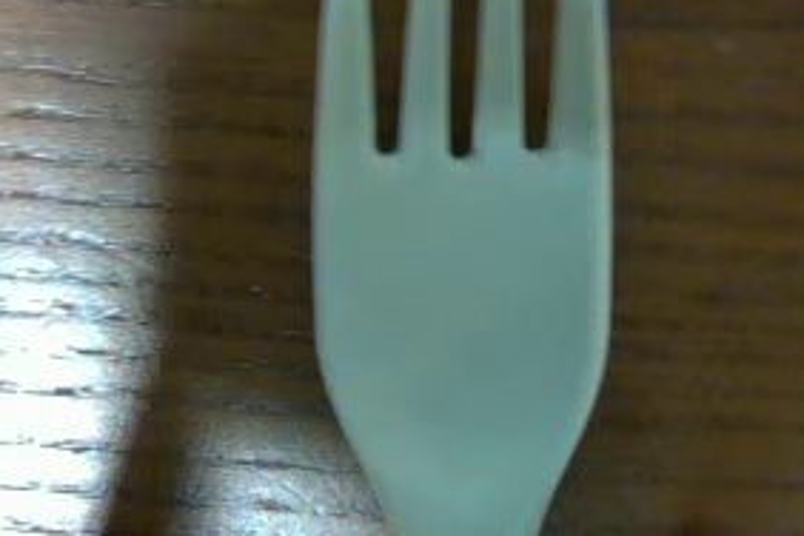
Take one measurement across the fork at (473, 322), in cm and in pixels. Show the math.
Actual size ≈ 2.6 cm
Opposite edges: (317, 322), (608, 322)
Apparent size = 608 − 317 = 291 px
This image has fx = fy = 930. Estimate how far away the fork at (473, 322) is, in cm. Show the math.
Distance = focal length × actual size / apparent size = 930 × 2.6 / 291 = 8.3 cm
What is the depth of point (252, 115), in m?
0.082
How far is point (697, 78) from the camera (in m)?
0.080
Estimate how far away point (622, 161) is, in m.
0.083
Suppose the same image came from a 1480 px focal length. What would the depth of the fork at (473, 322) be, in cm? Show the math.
Distance = focal length × actual size / apparent size = 1480 × 2.6 / 291 = 13.2 cm
